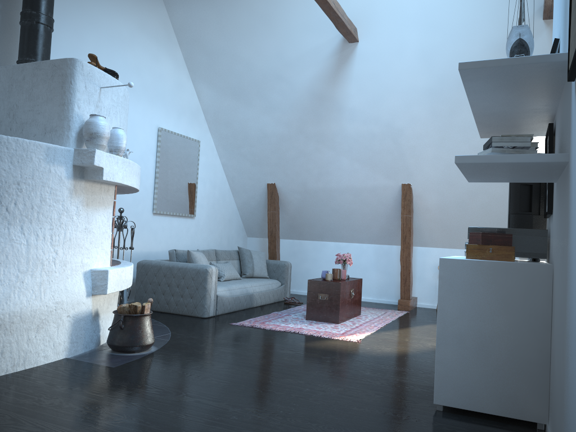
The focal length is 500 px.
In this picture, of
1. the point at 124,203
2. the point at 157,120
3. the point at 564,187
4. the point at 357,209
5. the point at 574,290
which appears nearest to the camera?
the point at 574,290

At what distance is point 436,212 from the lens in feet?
24.4

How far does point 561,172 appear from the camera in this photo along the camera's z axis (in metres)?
2.45

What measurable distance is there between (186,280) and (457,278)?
3674 mm

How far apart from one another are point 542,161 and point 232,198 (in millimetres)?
6881

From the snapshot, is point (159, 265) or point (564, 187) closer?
point (564, 187)

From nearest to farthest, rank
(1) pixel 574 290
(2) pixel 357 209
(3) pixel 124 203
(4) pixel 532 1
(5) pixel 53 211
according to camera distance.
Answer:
(1) pixel 574 290
(5) pixel 53 211
(4) pixel 532 1
(3) pixel 124 203
(2) pixel 357 209

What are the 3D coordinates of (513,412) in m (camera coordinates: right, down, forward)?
(1.28, 1.12, 2.84)

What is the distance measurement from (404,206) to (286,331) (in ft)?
10.0

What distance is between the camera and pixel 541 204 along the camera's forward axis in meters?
3.67

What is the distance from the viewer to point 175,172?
23.7 feet

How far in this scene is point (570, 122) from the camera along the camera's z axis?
2.15 metres

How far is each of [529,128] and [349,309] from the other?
3.45 metres

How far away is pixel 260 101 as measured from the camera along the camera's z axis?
7.34 m

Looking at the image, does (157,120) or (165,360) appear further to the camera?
(157,120)

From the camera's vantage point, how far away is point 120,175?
418 cm

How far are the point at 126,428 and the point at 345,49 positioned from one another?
208 inches

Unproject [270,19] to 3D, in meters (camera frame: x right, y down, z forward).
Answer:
(-0.22, -2.56, 6.51)

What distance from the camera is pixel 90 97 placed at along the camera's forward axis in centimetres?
405

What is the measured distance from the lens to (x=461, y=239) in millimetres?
7570

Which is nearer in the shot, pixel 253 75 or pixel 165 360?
pixel 165 360

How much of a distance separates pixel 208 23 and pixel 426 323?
494 centimetres

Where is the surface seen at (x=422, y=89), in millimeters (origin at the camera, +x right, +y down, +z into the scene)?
(1717, -1610, 6359)
